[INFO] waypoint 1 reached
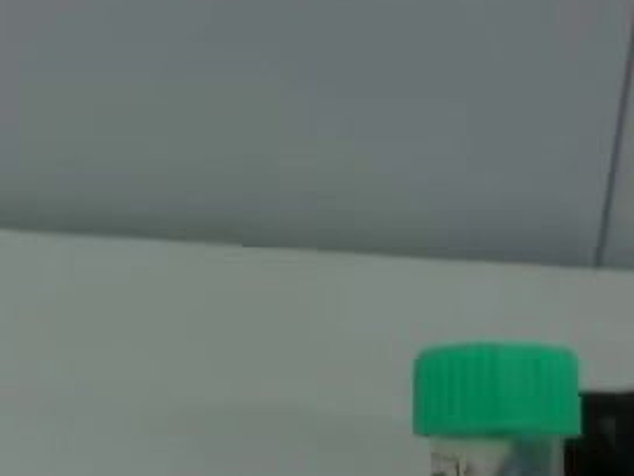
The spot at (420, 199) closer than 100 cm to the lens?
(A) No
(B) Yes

(B)

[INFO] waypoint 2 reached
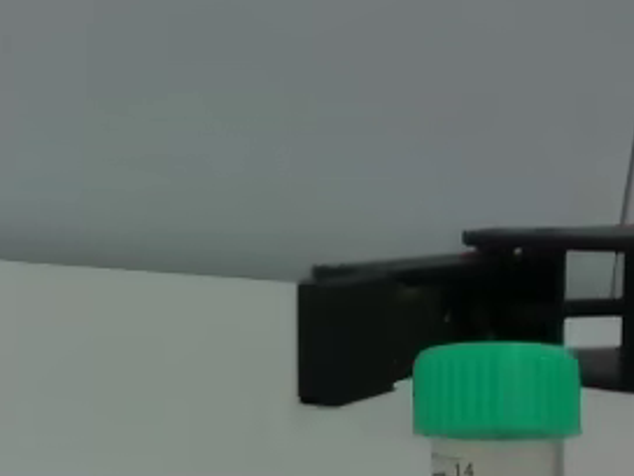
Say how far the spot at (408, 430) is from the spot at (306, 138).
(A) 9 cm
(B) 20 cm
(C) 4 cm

(B)

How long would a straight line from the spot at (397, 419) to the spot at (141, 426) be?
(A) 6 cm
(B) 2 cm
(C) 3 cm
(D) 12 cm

(D)

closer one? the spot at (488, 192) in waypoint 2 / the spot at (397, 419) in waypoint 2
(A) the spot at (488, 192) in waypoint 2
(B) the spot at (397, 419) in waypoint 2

(B)

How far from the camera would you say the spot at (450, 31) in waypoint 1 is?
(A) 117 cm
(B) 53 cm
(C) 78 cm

(C)

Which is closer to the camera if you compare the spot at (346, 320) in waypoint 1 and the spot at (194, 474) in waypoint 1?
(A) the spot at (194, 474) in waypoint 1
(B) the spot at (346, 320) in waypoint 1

(A)

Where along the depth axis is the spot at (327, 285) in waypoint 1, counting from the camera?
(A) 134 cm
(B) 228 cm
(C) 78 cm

(C)

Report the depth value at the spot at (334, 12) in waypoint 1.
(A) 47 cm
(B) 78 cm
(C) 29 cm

(B)

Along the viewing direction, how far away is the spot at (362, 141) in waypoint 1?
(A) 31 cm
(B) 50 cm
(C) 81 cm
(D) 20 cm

(C)

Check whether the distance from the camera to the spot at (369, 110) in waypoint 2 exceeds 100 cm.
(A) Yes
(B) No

(B)

